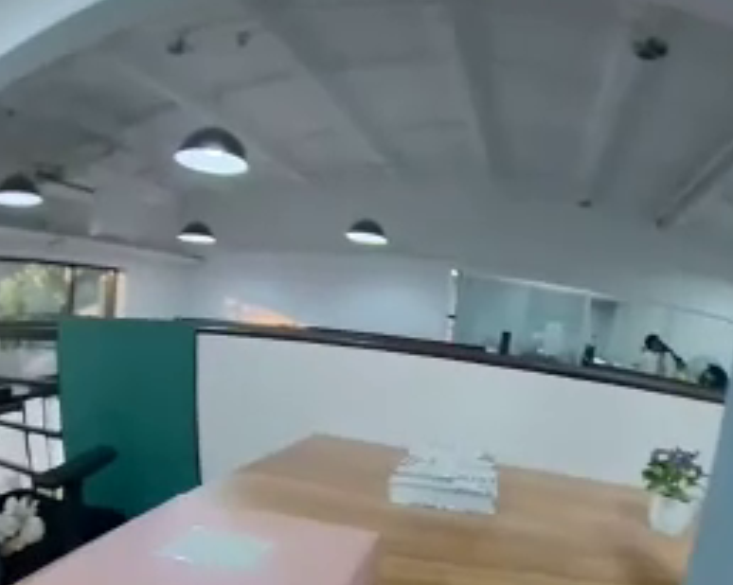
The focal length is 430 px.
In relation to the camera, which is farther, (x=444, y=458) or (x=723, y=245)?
(x=723, y=245)

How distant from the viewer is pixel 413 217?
6.437 m

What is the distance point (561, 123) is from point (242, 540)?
4964mm

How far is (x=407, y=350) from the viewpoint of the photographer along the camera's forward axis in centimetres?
96.1

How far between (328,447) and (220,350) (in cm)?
39.6

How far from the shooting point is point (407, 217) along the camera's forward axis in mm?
6456

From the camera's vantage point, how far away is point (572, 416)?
2.649ft

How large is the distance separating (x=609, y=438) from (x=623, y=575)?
17.74 inches

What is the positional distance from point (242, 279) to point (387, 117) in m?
3.239

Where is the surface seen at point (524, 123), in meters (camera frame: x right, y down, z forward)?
(1.551, -1.917, 4.649)

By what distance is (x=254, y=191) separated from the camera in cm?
704.1

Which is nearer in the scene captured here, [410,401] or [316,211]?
[410,401]

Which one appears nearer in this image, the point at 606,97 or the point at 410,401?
the point at 410,401

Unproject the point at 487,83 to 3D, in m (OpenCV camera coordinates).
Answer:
(1.020, -2.094, 4.258)

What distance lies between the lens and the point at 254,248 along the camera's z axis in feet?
23.039

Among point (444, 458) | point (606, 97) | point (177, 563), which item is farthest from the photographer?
point (606, 97)

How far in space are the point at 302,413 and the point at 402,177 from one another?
585.2 cm

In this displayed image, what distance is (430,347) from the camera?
0.960 m

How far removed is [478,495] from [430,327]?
223.17 inches

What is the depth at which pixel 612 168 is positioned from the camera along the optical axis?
4801mm

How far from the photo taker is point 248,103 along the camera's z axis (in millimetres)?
5065

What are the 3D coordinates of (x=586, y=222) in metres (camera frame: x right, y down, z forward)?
(2.904, -1.130, 5.648)

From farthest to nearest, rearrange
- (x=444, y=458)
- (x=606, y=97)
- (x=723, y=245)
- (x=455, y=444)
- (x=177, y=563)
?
(x=723, y=245), (x=606, y=97), (x=455, y=444), (x=444, y=458), (x=177, y=563)
